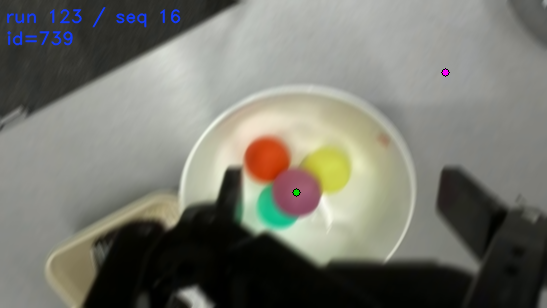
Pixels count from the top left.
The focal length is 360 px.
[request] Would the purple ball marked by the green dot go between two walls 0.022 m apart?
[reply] nope
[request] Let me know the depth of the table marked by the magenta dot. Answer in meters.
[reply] 0.324 m
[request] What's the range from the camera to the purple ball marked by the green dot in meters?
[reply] 0.290 m
